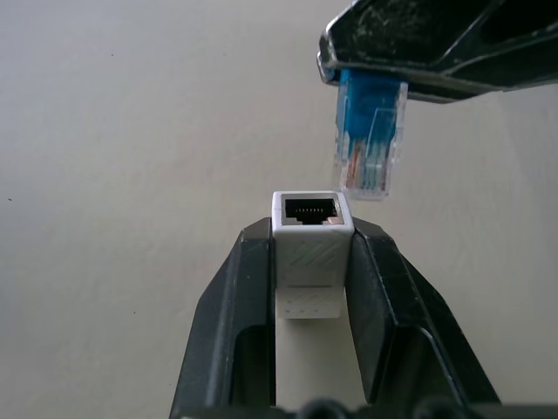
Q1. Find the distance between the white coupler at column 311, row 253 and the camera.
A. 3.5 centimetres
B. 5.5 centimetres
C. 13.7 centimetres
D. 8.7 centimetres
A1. D. 8.7 centimetres

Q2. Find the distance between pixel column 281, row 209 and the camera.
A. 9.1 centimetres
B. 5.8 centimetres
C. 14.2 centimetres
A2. A. 9.1 centimetres

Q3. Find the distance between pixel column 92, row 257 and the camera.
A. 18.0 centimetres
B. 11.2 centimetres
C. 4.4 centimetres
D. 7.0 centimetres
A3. B. 11.2 centimetres

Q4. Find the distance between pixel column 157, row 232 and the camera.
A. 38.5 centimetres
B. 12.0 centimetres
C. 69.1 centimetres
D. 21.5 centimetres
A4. B. 12.0 centimetres

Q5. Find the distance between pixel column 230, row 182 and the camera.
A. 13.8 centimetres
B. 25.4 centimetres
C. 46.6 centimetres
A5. A. 13.8 centimetres

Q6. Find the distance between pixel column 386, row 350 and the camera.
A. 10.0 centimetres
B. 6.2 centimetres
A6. B. 6.2 centimetres

